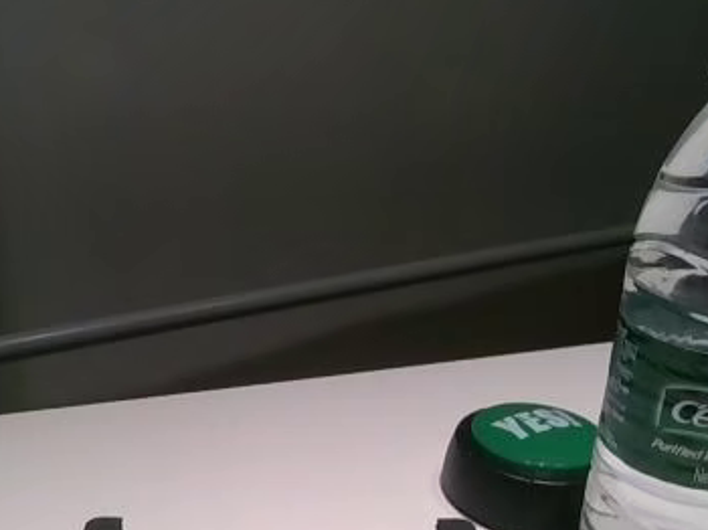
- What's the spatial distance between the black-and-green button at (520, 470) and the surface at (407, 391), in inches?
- 6 inches
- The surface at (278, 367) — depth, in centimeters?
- 110 centimeters
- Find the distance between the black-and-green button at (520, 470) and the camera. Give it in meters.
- 0.38 meters
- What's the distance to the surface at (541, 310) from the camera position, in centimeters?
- 129 centimeters
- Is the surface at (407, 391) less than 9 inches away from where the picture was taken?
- no
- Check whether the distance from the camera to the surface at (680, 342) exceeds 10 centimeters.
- yes
